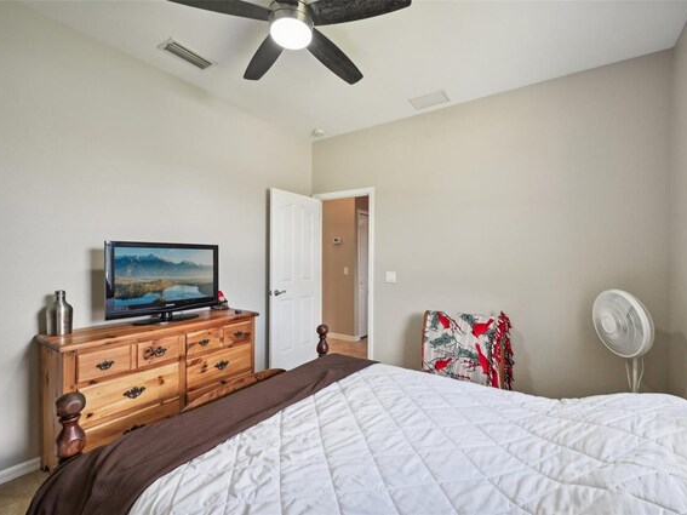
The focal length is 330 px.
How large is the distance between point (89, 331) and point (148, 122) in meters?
1.59

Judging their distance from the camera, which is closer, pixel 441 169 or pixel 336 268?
pixel 441 169

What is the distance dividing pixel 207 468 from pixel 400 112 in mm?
3211

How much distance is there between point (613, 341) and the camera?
204 cm

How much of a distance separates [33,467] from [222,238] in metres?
1.97

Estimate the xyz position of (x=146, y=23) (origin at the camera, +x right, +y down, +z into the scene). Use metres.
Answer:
(-1.25, -1.49, 2.12)

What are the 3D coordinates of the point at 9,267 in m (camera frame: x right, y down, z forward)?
(-1.96, 0.06, 1.98)

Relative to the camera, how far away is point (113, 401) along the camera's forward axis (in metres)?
2.01

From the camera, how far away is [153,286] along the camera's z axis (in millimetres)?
2399

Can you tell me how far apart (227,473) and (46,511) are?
0.53 meters

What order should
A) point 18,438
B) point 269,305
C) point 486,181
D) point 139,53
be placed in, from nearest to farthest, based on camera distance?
point 18,438, point 139,53, point 486,181, point 269,305

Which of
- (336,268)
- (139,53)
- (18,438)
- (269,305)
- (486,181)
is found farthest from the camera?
(336,268)

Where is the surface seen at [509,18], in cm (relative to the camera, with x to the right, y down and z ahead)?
(102, -146, 196)

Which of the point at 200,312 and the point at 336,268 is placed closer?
the point at 200,312

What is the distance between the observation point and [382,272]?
11.5 feet

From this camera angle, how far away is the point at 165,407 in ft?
7.38

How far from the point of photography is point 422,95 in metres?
2.88

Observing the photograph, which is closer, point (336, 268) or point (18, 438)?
point (18, 438)

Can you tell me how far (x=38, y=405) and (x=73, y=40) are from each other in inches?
93.3

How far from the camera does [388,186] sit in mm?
3476

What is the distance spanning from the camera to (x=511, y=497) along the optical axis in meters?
0.84

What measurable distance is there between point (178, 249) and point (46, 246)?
0.75m

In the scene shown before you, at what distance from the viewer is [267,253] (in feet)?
11.7
